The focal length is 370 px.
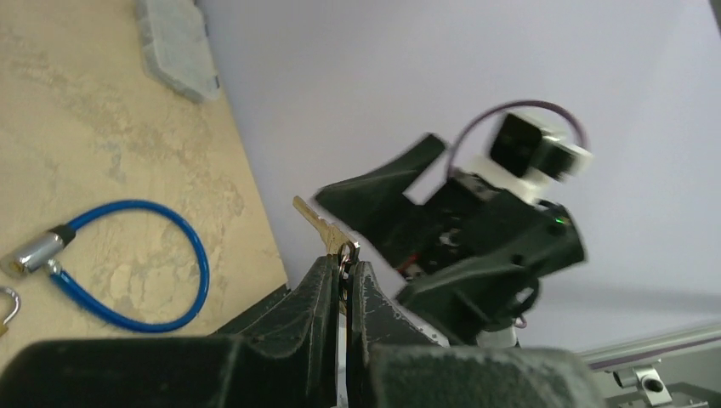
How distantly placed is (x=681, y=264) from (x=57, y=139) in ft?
3.226

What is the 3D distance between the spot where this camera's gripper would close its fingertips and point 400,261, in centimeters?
13.2

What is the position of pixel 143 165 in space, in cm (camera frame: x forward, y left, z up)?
(51.0, 31.4, 5.9)

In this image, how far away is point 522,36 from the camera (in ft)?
2.318

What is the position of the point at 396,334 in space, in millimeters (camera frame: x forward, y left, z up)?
(75, -6, -26)

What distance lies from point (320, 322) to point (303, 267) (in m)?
0.772

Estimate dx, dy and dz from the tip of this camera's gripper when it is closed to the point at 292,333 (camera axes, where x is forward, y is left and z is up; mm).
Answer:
(-73, 7, -2)

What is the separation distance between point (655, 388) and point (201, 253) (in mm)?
847

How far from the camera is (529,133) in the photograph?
0.879ft

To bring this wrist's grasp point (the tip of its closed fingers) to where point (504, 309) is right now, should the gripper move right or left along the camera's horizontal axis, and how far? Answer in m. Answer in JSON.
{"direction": "right", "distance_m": 0.096}

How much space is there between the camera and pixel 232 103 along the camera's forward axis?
0.852 meters

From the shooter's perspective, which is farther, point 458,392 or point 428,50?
point 428,50

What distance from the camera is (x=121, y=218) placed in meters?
0.448

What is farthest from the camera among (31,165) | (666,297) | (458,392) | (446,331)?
(666,297)

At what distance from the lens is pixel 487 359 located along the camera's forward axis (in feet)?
0.107

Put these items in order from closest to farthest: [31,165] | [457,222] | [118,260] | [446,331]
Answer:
[446,331] → [457,222] → [31,165] → [118,260]

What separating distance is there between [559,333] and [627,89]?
1.591ft

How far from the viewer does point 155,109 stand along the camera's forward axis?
0.569 metres

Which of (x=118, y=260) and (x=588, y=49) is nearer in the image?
(x=118, y=260)

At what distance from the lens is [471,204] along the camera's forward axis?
11.30 inches

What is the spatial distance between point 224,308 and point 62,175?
0.289m

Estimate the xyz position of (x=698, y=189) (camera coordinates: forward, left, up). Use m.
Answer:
(0.657, -0.604, 0.032)

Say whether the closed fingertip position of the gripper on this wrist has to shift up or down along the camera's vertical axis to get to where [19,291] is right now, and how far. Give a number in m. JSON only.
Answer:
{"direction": "down", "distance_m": 0.052}

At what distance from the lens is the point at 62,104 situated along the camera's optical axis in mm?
422

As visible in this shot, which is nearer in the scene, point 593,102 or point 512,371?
point 512,371

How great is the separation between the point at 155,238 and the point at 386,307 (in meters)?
0.493

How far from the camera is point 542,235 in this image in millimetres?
226
